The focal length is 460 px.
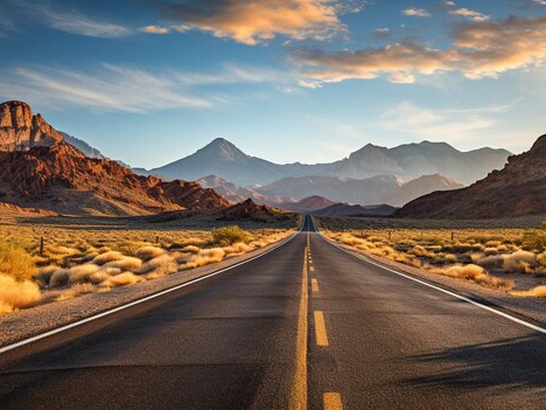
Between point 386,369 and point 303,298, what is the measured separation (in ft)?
19.2

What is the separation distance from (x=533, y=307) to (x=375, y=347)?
18.7ft

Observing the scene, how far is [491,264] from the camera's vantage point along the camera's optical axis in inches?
917

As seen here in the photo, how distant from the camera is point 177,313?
944 centimetres

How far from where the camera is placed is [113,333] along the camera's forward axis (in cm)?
772

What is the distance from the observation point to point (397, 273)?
18062mm

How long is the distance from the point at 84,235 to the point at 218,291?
48.4 m

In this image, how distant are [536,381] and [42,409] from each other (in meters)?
5.28

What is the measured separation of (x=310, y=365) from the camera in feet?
18.7

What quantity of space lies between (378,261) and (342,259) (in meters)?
2.02

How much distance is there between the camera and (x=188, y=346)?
6.78 metres

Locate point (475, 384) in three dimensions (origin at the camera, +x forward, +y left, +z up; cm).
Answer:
(496, -226, -201)

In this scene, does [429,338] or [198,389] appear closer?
[198,389]

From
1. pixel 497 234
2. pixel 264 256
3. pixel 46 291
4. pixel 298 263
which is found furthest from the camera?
pixel 497 234

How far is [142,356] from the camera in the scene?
6279 mm

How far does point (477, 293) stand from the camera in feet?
40.9

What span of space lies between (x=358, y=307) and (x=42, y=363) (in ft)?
20.5

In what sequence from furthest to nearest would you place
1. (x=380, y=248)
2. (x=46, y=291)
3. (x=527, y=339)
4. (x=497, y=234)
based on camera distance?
1. (x=497, y=234)
2. (x=380, y=248)
3. (x=46, y=291)
4. (x=527, y=339)

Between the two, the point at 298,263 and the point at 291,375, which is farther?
the point at 298,263

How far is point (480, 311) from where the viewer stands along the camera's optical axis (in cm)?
958

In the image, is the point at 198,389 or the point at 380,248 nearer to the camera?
the point at 198,389

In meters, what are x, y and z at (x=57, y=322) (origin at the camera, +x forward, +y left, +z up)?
(8.59, 3.91, -2.15)

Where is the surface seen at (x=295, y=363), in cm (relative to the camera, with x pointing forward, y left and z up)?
(575, -29, -201)
